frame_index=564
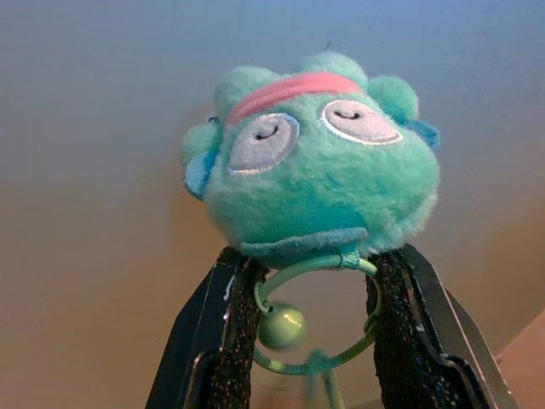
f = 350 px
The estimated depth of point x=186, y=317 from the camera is 74 millimeters.
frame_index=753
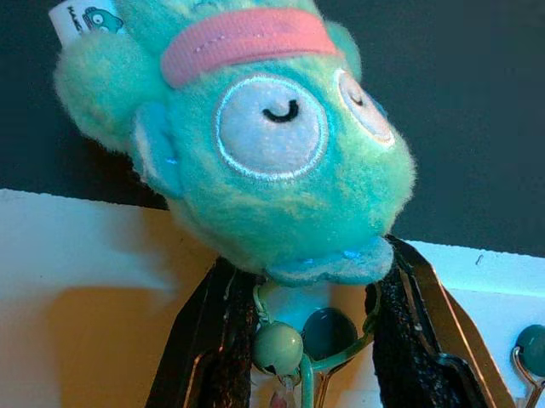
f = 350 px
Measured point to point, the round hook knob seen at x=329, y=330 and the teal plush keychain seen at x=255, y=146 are 66 millimeters apart.
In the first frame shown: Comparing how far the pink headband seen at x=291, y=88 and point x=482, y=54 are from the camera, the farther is point x=482, y=54.
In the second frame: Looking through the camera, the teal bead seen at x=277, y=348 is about 88 millimeters away.
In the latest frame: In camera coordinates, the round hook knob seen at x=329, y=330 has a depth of 105 millimeters.
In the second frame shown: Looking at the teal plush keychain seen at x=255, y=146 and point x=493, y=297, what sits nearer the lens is the teal plush keychain seen at x=255, y=146.
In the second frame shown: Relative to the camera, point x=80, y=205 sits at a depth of 101 millimeters.
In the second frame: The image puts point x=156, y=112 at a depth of 71 millimeters.
